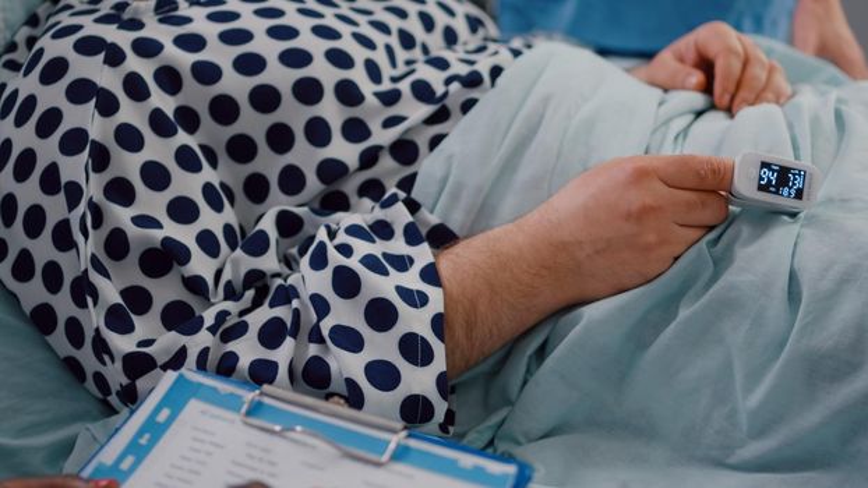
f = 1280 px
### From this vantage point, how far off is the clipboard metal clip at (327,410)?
That's 33.2in.

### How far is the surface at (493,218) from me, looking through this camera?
42.1in, roughly.

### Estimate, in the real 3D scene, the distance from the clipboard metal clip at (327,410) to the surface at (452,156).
Straight line: 12.3in.

